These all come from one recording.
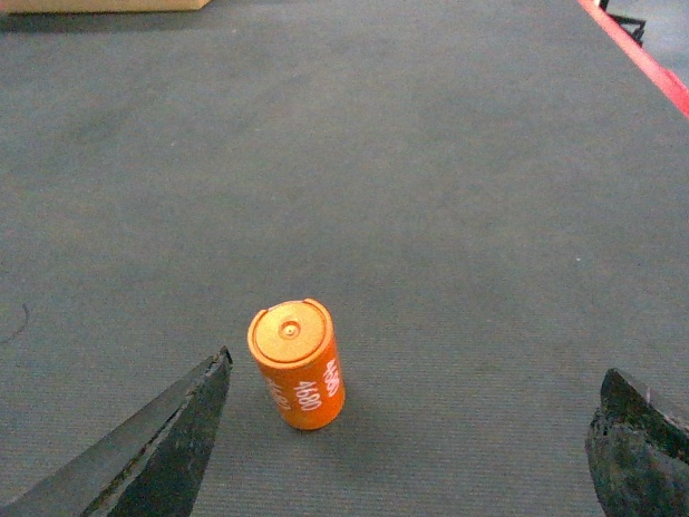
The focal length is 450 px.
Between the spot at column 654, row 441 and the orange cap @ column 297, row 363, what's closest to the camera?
the spot at column 654, row 441
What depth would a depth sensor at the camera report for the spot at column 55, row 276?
15.8 inches
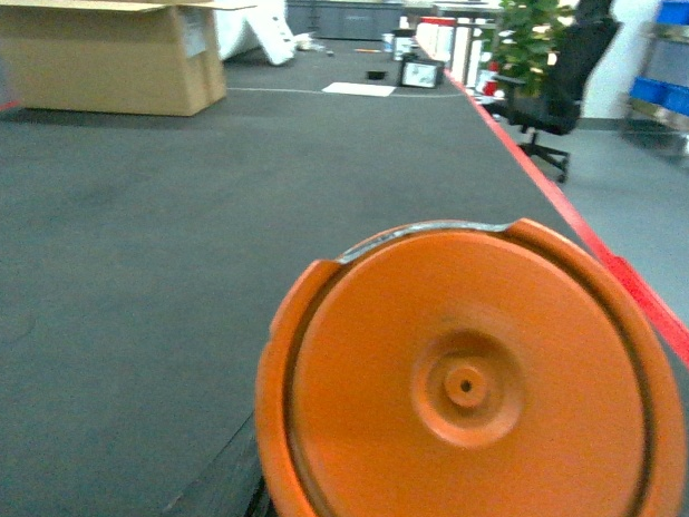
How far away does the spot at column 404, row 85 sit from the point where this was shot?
62.3 inches
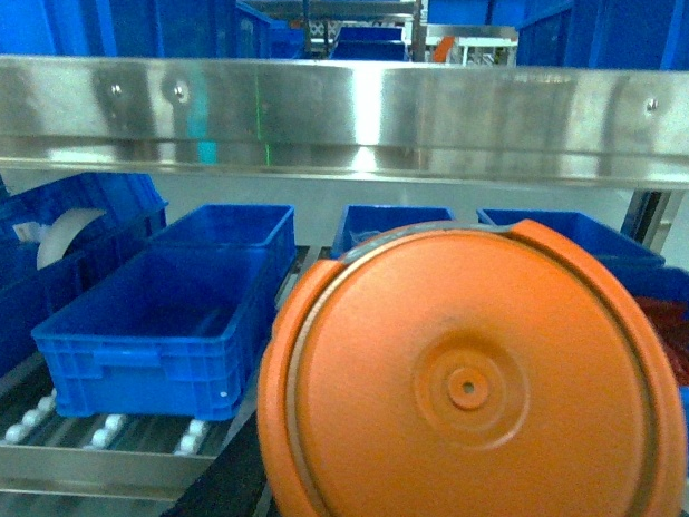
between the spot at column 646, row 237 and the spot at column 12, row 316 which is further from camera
the spot at column 646, row 237
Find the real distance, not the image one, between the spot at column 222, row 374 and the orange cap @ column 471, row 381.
27.6 inches
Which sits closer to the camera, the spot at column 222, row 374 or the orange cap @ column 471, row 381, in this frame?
the orange cap @ column 471, row 381
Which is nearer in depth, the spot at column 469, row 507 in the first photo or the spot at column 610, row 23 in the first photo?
the spot at column 469, row 507 in the first photo
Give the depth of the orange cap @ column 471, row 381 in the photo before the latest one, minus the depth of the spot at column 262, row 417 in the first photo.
-8.6 inches
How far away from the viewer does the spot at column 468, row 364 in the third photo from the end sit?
12.1 inches
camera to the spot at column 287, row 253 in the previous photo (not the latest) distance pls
23.3 inches
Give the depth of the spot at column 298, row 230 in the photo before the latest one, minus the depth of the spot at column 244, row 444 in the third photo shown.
22.8 inches
